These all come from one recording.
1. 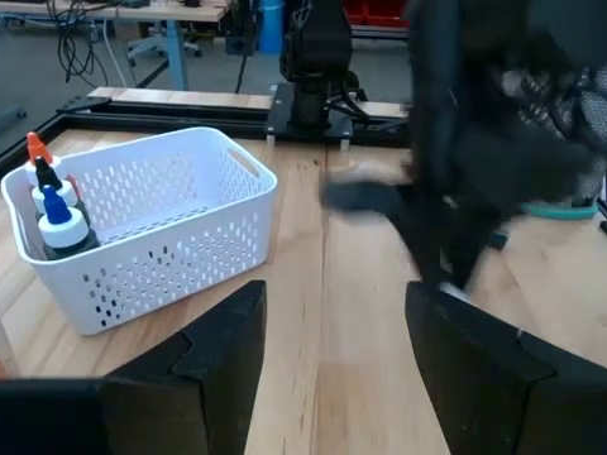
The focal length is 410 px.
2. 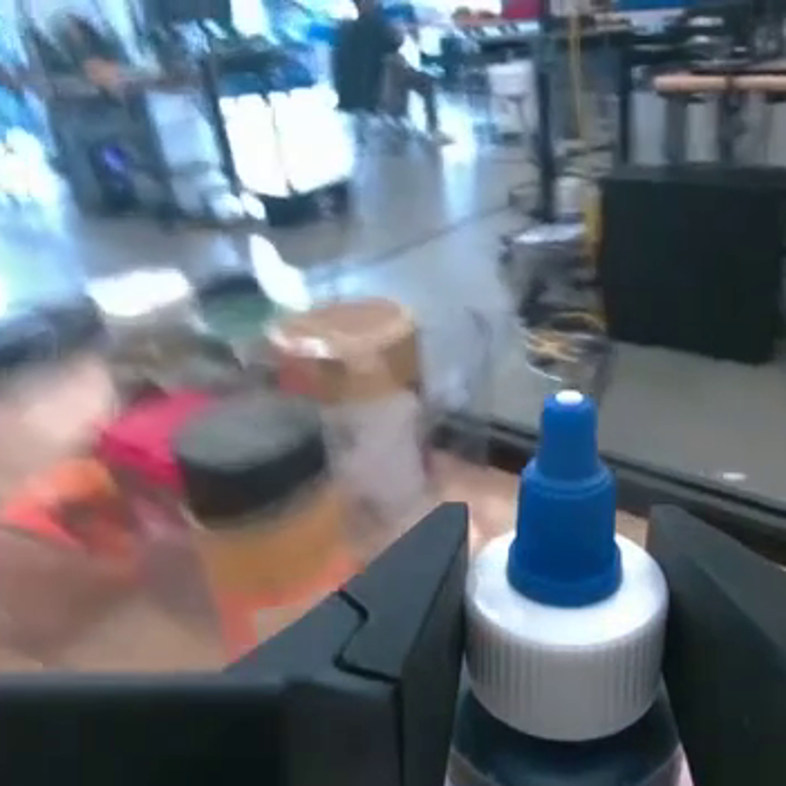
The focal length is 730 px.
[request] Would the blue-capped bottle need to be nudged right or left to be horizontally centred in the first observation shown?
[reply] right
